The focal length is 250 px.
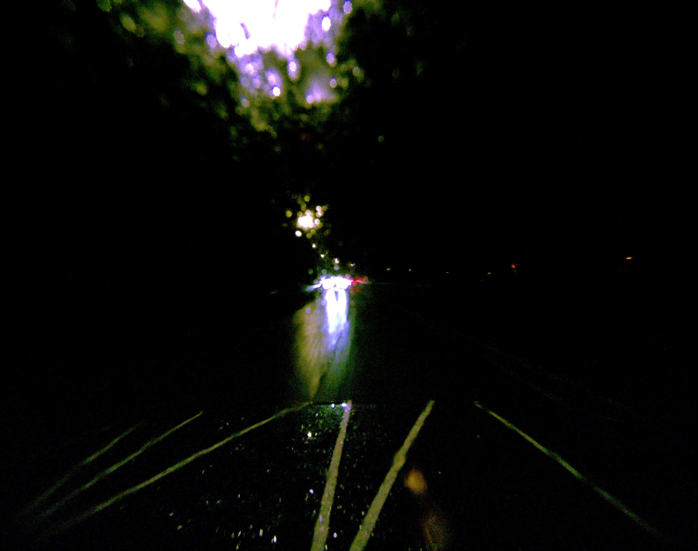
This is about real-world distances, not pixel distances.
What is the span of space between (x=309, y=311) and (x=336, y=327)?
4268 mm

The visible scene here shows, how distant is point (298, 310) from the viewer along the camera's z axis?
12.2m

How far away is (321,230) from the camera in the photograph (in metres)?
36.8

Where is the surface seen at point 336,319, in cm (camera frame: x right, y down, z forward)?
(-54, 160, 953)

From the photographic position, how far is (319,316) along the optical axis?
10699 mm

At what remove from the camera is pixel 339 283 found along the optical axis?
32.8 metres

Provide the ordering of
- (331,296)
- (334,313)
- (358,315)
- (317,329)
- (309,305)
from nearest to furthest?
(317,329), (358,315), (334,313), (309,305), (331,296)

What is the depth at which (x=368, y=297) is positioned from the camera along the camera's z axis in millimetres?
18780

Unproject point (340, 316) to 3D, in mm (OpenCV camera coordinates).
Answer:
(-416, 1602, 10252)

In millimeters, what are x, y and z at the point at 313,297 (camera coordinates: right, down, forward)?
(-2748, 1449, 18034)

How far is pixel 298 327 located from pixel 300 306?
4.62m

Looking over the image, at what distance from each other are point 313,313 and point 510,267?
2135 centimetres

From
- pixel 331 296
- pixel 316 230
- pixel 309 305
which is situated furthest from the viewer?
pixel 316 230

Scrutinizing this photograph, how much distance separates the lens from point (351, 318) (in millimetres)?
9633

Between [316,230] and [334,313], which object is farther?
[316,230]

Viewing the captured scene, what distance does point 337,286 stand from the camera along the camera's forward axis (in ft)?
108

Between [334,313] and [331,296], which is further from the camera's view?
[331,296]

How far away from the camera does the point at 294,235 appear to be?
13.1 meters

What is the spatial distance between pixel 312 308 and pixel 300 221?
477 cm

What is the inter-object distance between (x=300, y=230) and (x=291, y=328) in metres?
6.97

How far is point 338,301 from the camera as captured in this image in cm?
1694

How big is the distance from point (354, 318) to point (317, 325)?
1671mm

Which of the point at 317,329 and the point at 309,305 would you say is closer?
the point at 317,329
